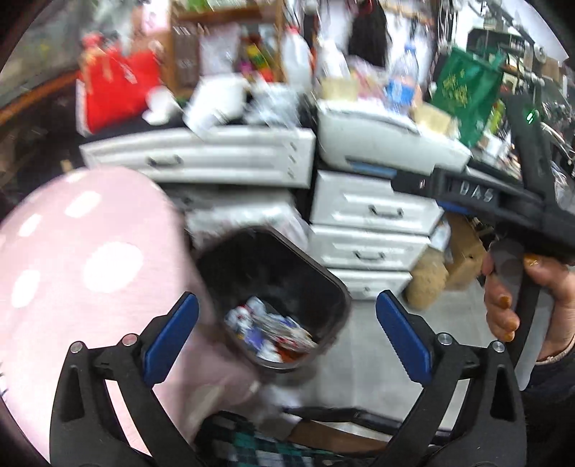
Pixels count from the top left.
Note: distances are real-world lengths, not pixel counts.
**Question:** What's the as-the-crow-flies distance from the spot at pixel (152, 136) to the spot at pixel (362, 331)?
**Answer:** approx 1.009 m

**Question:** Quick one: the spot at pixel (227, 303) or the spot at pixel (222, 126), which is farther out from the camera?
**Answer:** The spot at pixel (227, 303).

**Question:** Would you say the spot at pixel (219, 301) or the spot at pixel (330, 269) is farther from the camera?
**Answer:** The spot at pixel (330, 269) is deeper.

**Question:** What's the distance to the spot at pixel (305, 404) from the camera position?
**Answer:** Maybe 0.606 m.

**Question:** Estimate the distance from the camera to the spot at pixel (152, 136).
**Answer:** Somewhere near 0.460 m.

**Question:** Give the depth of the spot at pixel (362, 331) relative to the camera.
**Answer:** 0.824 m from the camera.

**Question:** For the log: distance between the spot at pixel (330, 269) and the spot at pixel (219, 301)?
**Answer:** Straight line: 0.405 m.

